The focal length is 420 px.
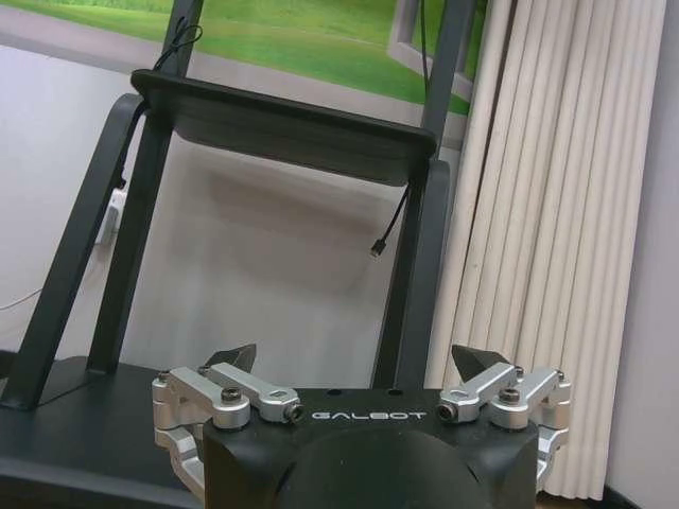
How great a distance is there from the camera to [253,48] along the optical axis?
902 mm

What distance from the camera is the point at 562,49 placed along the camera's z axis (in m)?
0.814

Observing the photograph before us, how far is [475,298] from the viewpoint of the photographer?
30.36 inches

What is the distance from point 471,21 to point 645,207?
0.544 metres

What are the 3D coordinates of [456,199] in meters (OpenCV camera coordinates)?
(0.239, -0.112, 0.817)

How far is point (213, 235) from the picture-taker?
88.2cm

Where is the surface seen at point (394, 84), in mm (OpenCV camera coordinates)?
(132, -386, 924)

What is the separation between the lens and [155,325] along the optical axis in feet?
2.843

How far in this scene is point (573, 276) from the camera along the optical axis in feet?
2.559

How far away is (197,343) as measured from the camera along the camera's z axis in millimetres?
873

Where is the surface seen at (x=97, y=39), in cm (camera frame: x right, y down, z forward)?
(-50.7, -46.3, 87.6)

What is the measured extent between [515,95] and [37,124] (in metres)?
0.975

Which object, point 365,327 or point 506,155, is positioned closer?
point 506,155

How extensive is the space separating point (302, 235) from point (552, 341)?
53.1 cm

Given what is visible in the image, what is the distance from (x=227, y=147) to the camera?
82.7 centimetres

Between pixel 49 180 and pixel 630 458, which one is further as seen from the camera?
pixel 49 180

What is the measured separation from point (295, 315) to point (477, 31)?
75.5 centimetres

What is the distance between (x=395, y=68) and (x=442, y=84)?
7.10 inches

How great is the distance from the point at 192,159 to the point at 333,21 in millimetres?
438

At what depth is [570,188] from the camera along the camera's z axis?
79.2 cm

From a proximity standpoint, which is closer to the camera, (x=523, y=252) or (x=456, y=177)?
(x=523, y=252)
